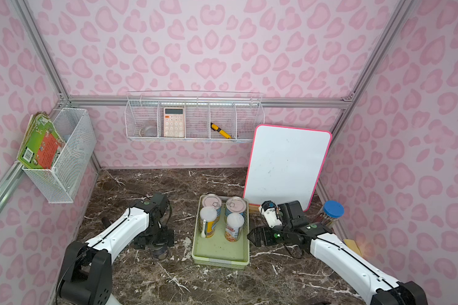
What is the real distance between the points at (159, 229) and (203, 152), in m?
0.579
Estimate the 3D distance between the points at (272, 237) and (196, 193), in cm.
46.4
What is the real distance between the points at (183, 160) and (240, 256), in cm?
59.3
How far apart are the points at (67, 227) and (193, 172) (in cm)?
64.3
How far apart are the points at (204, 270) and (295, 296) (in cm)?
33.9
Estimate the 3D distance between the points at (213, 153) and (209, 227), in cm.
46.1
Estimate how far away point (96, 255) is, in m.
0.452
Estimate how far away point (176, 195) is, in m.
1.119
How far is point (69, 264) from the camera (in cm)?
45.9
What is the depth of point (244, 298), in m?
0.815
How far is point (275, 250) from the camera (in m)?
0.932
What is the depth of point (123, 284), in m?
0.851
